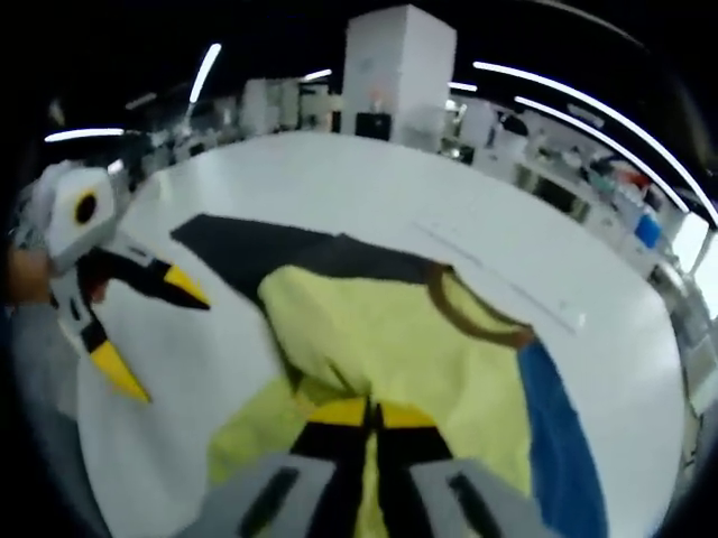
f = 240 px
**Determine the distance from the point at (534, 219) to the point at (176, 346). Measure in cm. Tell me briefly.**
Somewhere around 71.7 cm.

**What's the distance from my viewpoint to the point at (176, 346), in cm? Tell me briefly.**
Depth: 17.0 cm.

**distance camera the point at (449, 359)
Measure in cm. Tell me briefly.**
Estimated at 18.5 cm.

**Say the depth of the point at (220, 117). Measure in cm. Tell me briefly.**
Somewhere near 332.2 cm.

**So is the point at (251, 277) further from the camera than 10 cm, would you say?**
yes

